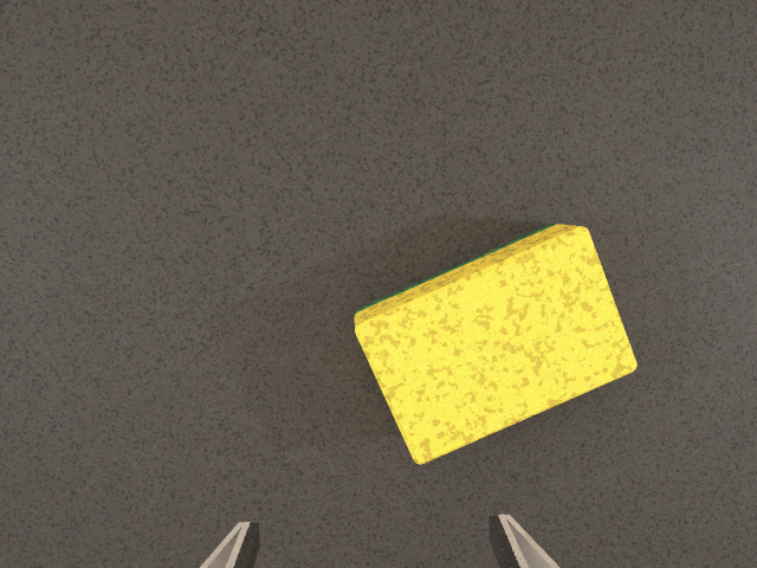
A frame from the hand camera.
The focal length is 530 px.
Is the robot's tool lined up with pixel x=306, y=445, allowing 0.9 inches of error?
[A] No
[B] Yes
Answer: [A]
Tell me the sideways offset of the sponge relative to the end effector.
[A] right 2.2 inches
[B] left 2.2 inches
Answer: [A]
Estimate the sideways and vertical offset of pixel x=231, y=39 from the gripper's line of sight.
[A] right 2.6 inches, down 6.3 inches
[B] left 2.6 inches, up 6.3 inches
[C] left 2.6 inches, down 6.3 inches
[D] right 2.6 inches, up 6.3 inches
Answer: [B]
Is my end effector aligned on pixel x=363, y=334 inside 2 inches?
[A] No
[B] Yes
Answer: [B]
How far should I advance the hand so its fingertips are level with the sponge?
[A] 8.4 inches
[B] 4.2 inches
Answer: [B]
